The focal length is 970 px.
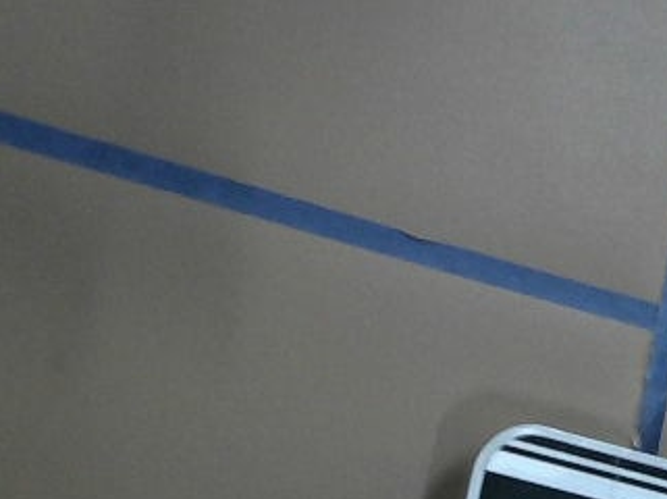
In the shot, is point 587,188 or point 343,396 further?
point 587,188

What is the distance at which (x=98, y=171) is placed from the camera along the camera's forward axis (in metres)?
0.326

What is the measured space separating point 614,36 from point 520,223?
0.081 m

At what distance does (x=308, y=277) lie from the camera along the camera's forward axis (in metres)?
0.328

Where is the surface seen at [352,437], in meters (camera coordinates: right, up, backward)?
(0.006, -0.063, -0.320)

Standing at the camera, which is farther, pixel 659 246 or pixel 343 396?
pixel 659 246

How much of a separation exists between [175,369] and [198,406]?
14mm

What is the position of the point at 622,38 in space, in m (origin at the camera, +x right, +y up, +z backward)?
(0.107, 0.079, -0.357)

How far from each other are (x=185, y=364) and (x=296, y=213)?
0.062 metres

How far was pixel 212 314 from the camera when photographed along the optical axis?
12.68 inches

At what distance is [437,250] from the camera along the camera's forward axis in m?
0.334

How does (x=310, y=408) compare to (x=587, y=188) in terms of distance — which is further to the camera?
(x=587, y=188)

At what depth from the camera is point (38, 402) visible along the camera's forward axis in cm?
31.1

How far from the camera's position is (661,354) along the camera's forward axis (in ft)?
1.108

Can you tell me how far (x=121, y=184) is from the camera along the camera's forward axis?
1.069ft

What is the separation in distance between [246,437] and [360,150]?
10.5 cm

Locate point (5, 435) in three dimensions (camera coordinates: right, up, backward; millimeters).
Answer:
(-101, -58, -308)

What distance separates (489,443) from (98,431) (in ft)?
0.407

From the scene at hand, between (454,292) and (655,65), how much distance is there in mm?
117

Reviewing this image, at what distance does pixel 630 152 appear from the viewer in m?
0.350

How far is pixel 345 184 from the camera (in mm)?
335
